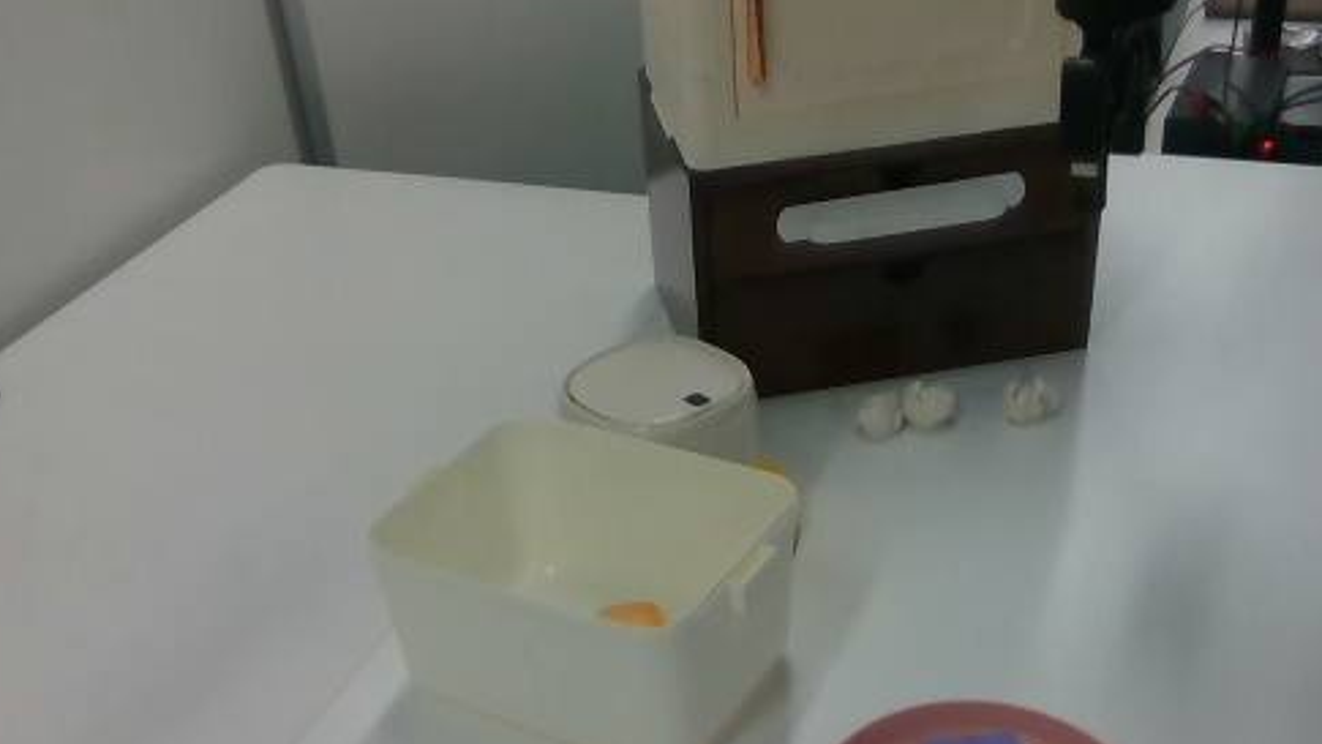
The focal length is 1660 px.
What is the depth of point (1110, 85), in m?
1.050
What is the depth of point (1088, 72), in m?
1.016
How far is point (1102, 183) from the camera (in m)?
1.074
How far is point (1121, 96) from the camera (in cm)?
105.0
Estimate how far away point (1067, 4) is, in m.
1.036
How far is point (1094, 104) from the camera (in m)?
1.023
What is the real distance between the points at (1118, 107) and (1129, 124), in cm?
9.5
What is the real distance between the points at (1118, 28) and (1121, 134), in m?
0.130
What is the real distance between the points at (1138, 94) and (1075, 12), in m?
0.115
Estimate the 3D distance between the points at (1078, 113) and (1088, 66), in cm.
2.8
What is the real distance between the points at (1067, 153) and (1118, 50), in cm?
7.1
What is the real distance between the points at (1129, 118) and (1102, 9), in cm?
13.0
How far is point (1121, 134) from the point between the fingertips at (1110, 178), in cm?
4.5
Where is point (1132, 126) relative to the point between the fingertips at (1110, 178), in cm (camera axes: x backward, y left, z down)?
-1.7, -1.9, -4.0
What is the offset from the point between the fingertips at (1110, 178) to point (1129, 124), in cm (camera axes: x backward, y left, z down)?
-1.7, -1.7, -4.1
